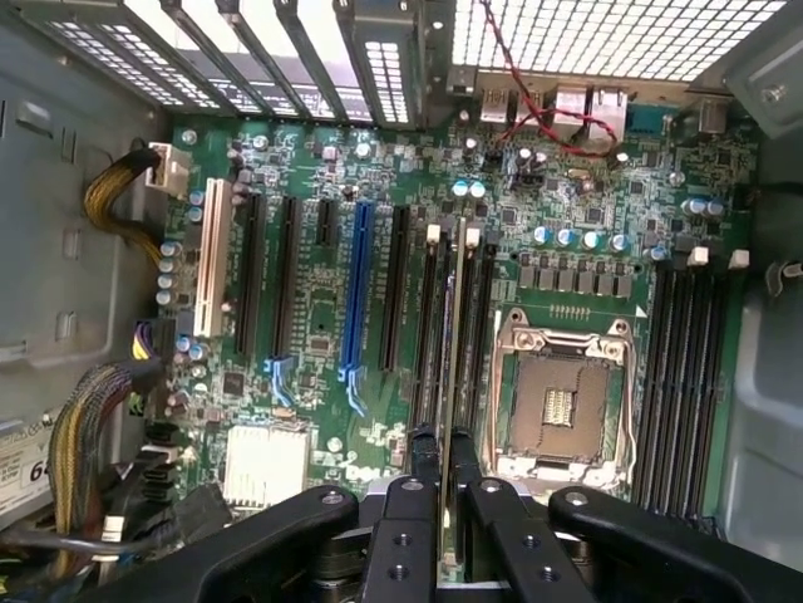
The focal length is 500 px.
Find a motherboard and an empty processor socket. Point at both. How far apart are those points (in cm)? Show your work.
Motherboard: pixel (328, 189), depth ≈ 27.7 cm
Empty processor socket: pixel (557, 403), depth ≈ 26.9 cm
Gap in the image plane ≈ 17.3 cm
Depth gap = 27.7 − 26.9 = 0.8 cm
Distance = √(gap in the image plane² + depth gap²) = √(17.3² + 0.8²) = 17.3 cm
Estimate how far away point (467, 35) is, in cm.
20.6
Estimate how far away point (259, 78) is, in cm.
22.4
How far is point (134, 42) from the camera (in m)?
0.196
